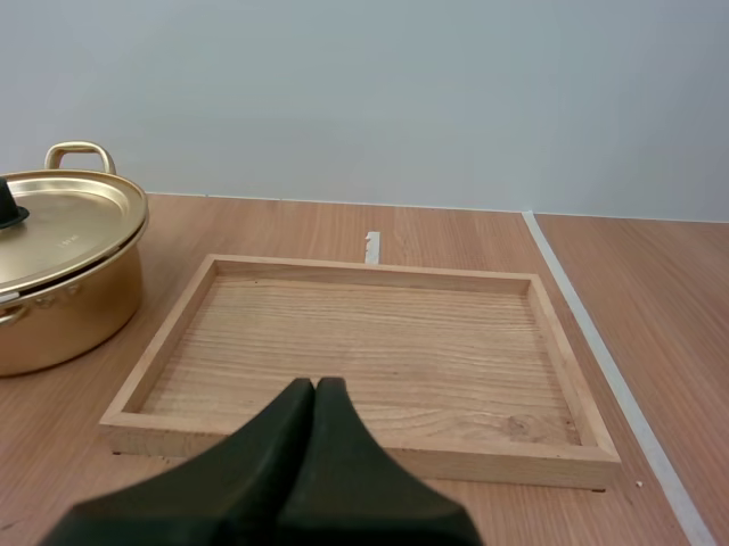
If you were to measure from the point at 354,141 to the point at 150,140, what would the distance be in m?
0.211

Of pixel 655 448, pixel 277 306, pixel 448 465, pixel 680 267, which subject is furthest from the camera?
pixel 680 267

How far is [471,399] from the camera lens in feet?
0.861

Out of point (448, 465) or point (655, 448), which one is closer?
point (448, 465)

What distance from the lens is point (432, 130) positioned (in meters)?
0.432

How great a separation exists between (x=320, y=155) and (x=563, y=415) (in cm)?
32.9

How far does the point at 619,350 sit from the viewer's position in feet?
1.022

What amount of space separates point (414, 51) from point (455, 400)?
0.302 m

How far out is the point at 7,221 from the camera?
0.896 ft

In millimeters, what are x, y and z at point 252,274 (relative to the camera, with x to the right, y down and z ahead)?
(-91, -2, 350)

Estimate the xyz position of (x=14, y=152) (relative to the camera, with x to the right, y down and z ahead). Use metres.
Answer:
(-0.378, -0.134, 0.468)

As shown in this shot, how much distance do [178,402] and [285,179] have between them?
0.282 meters

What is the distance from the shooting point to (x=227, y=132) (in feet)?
1.454

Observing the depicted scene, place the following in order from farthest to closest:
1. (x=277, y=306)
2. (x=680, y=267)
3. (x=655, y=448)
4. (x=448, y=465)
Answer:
(x=680, y=267)
(x=277, y=306)
(x=655, y=448)
(x=448, y=465)

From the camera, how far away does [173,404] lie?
0.252 meters

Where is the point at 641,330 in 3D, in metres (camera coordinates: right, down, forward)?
(0.207, 0.040, 0.330)

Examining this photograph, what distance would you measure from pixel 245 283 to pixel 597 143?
1.184 ft

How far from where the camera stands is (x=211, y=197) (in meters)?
0.486

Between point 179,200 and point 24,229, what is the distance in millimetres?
213

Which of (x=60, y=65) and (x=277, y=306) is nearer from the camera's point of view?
(x=277, y=306)

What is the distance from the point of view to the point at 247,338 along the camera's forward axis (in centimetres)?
29.7

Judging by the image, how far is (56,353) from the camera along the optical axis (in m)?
0.274

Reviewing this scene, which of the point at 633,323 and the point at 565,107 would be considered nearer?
the point at 633,323
